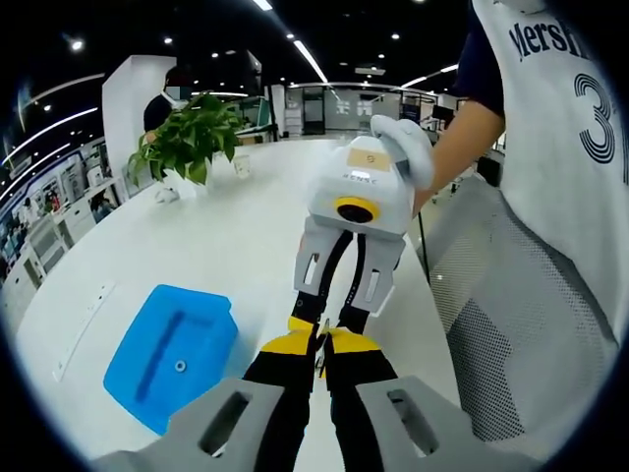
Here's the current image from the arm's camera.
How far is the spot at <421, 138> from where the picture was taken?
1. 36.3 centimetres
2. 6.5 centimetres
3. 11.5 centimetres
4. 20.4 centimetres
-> 3
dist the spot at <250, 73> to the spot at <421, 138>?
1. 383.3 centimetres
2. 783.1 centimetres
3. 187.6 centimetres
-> 3
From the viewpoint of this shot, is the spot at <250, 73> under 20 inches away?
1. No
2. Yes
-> 1
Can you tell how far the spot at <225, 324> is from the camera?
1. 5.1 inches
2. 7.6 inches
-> 2
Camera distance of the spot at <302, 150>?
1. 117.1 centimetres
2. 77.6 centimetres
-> 1
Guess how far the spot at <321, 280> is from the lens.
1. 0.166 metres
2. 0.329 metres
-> 1
